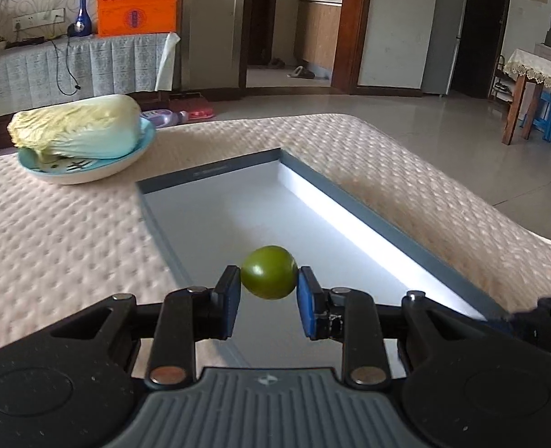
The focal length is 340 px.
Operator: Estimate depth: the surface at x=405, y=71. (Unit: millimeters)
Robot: 2659 mm or so.
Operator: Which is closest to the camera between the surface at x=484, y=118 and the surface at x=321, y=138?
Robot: That would be the surface at x=321, y=138.
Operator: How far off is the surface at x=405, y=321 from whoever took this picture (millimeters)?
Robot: That's 90 mm.
